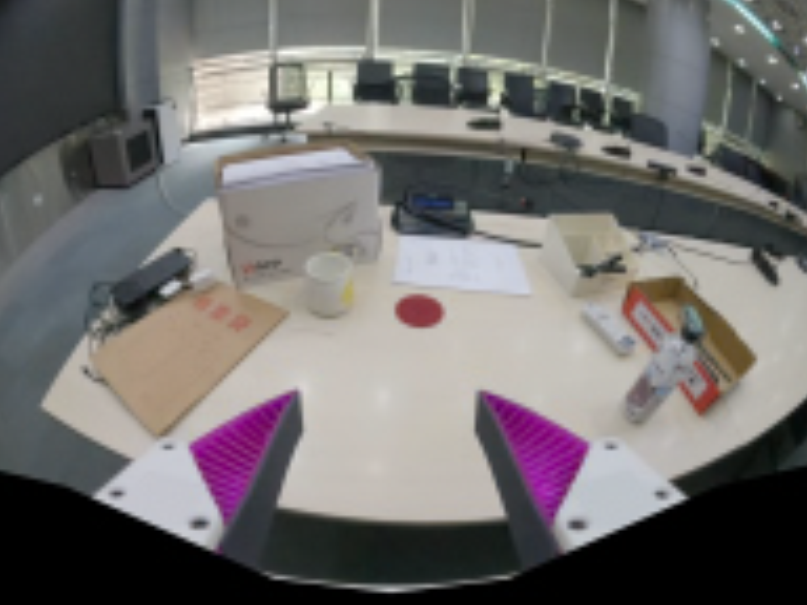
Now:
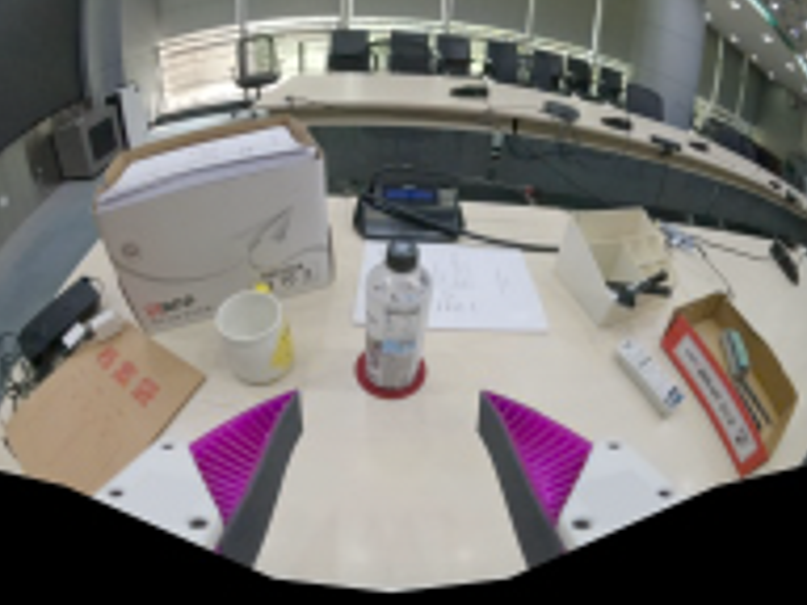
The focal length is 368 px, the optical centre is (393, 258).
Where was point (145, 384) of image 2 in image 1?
[239, 318]
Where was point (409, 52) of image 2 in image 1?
[431, 84]
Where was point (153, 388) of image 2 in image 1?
[246, 321]
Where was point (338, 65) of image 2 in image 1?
[364, 94]
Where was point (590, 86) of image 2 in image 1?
[603, 115]
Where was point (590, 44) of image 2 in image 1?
[603, 74]
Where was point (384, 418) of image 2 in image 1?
[415, 337]
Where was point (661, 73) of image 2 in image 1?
[668, 102]
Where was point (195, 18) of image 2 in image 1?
[228, 42]
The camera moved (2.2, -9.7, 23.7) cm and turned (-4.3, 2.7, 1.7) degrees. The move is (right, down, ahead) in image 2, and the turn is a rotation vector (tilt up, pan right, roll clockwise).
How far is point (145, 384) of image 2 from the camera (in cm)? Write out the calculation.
In image 1: (239, 318)
Lens distortion: too large to triangulate
Depth by eye ≈ 38.7 cm
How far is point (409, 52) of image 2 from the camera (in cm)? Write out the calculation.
In image 1: (431, 84)
Lens distortion: too large to triangulate
Depth by eye ≈ 389.0 cm
